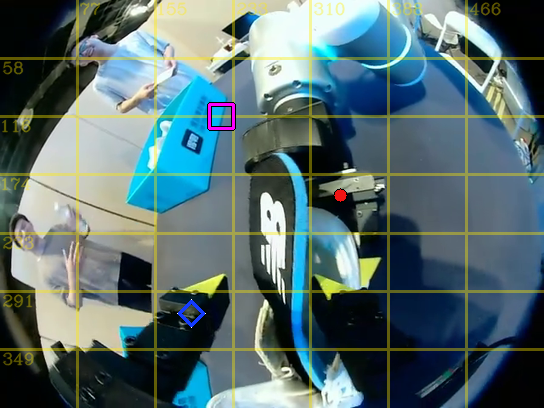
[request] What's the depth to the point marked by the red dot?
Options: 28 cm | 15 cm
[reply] 15 cm
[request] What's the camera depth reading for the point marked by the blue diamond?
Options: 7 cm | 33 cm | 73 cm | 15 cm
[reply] 7 cm
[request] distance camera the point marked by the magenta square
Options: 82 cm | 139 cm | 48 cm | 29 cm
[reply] 48 cm
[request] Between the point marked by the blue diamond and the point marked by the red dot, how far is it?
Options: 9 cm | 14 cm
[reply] 14 cm
